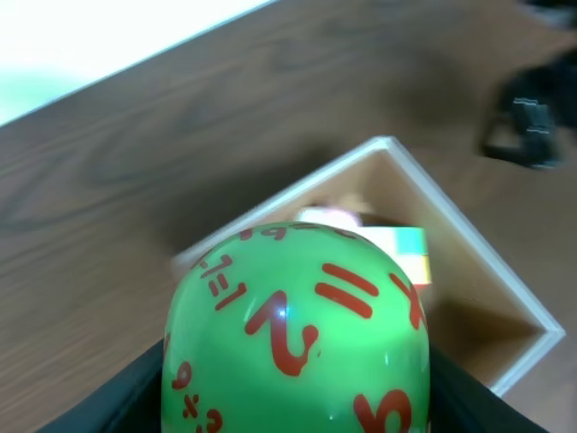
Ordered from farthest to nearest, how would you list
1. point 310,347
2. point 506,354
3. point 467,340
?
1. point 467,340
2. point 506,354
3. point 310,347

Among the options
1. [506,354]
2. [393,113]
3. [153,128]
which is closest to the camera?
[506,354]

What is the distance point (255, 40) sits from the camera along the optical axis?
474 millimetres

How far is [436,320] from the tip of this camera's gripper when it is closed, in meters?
0.302

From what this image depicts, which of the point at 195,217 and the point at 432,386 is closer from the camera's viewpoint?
the point at 432,386

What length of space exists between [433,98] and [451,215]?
0.769 ft

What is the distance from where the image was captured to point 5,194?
37.2 centimetres

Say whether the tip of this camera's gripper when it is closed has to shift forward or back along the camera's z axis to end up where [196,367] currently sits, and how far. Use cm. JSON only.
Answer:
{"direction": "back", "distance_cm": 2.8}

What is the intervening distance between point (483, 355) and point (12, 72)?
1.619ft

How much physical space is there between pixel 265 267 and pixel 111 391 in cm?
3.3

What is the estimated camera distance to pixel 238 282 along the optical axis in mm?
72

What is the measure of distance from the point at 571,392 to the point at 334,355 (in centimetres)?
39.9

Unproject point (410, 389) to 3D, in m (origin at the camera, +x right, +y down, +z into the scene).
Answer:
(0.021, 0.030, 0.067)

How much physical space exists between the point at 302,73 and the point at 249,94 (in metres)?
0.070

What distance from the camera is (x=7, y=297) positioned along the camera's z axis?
1.105ft

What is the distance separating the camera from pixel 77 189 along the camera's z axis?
38.1 cm

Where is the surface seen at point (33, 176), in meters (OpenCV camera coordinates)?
(-0.251, -0.040, 0.381)

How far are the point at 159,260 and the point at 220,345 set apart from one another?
1.033 feet

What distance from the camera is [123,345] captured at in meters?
0.331

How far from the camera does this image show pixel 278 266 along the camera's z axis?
73mm

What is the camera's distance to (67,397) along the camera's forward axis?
0.312 metres

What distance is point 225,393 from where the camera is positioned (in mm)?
64

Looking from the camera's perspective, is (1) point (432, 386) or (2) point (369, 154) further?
(2) point (369, 154)

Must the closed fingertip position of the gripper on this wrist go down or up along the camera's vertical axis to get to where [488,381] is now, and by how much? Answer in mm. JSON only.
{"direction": "down", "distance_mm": 77}

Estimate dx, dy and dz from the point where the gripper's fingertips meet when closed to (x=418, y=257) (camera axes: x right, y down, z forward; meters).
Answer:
(0.102, -0.002, 0.206)

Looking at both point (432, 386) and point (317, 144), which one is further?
point (317, 144)

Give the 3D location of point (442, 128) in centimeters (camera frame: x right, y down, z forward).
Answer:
(17.8, -10.2, 44.8)
